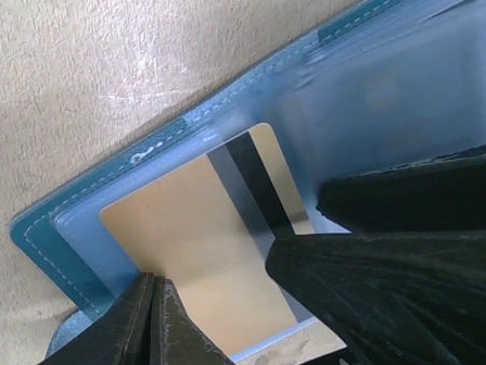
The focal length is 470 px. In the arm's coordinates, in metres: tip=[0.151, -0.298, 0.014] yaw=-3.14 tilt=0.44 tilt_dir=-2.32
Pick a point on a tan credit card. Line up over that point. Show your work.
Tan credit card: at (195, 226)
Going straight down, the gripper lands at: (146, 270)
Gap right in the image ≈ 0.014 m
Gap up in the image ≈ 0.019 m
Image right, in the arm's axes = (cos(yaw), sin(yaw)) = (cos(-3.14), sin(-3.14)) = (-1.000, -0.002)
Image up, in the arm's axes = (-sin(yaw), cos(yaw)) = (0.002, -1.000)
Move = gap right · image right + gap up · image up = 0.014 · (-1.000, -0.002) + 0.019 · (0.002, -1.000) = (-0.014, -0.019) m
New position = tip + move = (0.151, -0.298) + (-0.014, -0.019) = (0.137, -0.317) m
Distance to move = √((-0.014)² + (-0.019)²) = 0.024 m
Lined up already (within 0.02 m)? 0.024 ≥ 0.02, so no
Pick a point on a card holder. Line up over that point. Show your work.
Card holder: at (380, 93)
Going straight down, the gripper lands at: (146, 270)
Gap right in the image ≈ 0.068 m
Gap up in the image ≈ 0.057 m
Image right, in the arm's axes = (cos(yaw), sin(yaw)) = (cos(-3.14), sin(-3.14)) = (-1.000, -0.002)
Image up, in the arm's axes = (-sin(yaw), cos(yaw)) = (0.002, -1.000)
Move = gap right · image right + gap up · image up = 0.068 · (-1.000, -0.002) + 0.057 · (0.002, -1.000) = (-0.068, -0.057) m
New position = tip + move = (0.151, -0.298) + (-0.068, -0.057) = (0.083, -0.355) m
Distance to move = √((-0.068)² + (-0.057)²) = 0.089 m
Lined up already (within 0.02 m)? 0.089 ≥ 0.02, so no
